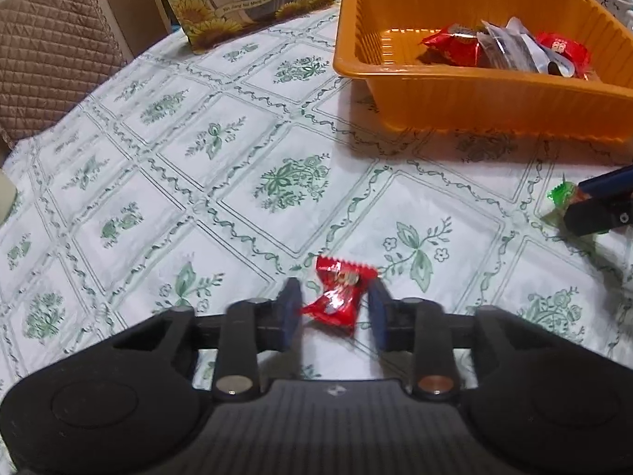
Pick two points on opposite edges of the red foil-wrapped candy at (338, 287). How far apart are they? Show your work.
True size ≈ 3.2 cm
Edge pixels: (324, 325), (349, 261)
Apparent size = sqrt((349 - 324)^2 + (325 - 261)^2) = 69 px
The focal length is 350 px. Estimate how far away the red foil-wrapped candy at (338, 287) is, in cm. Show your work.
Depth = focal length * true size / apparent size = 350 * 3.2 / 69 = 16.2 cm
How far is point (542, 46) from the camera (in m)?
0.25
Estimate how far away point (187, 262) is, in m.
0.19
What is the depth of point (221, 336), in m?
0.08
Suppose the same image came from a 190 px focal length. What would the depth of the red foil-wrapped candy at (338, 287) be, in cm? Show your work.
Depth = focal length * true size / apparent size = 190 * 3.2 / 69 = 8.8 cm
